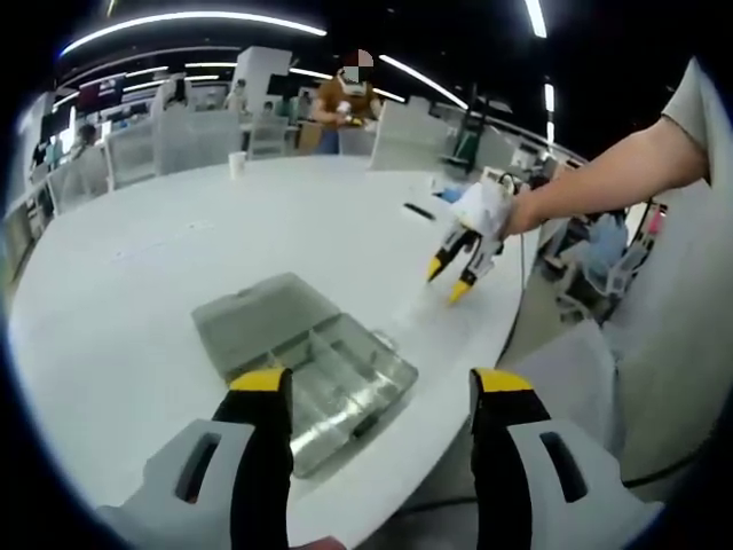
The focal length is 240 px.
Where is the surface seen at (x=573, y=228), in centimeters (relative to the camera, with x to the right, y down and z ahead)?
(247.0, -49.5, 229.7)

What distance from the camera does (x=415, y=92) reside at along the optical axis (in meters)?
4.227

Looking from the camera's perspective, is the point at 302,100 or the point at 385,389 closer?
the point at 385,389

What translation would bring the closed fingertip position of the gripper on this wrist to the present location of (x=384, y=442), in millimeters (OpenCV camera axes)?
(10, 130, 80)

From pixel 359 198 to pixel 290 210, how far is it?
24.7 cm

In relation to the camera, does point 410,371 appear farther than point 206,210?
No

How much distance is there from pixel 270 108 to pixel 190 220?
3737 millimetres

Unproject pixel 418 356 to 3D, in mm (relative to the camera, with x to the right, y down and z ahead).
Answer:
(56, 120, 310)

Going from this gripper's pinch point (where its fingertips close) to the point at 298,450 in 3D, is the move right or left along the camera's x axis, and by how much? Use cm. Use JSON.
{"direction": "left", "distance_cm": 7.3}

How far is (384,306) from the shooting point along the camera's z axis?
1.240ft

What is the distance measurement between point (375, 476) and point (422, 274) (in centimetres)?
37.0

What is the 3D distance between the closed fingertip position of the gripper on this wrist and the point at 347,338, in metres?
0.163

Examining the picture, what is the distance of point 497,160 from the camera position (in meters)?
4.939

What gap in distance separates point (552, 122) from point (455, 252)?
5650mm

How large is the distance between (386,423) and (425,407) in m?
0.053

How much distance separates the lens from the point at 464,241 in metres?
0.385

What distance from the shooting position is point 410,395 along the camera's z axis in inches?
10.18

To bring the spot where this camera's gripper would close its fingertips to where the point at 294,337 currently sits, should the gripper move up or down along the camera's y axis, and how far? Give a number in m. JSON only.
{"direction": "down", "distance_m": 0.023}

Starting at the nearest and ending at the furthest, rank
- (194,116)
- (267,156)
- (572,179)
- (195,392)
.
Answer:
(195,392)
(572,179)
(194,116)
(267,156)

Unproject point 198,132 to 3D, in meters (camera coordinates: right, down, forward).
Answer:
(-0.846, -0.643, 0.786)

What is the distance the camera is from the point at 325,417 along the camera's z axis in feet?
0.707

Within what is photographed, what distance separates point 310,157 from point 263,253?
952mm

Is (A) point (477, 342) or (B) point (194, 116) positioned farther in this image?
(B) point (194, 116)

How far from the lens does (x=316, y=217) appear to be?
0.580 m

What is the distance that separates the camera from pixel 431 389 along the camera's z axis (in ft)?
0.888

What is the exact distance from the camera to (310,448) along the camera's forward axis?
0.182 meters

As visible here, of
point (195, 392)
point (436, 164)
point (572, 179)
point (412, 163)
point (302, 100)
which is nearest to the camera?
point (195, 392)
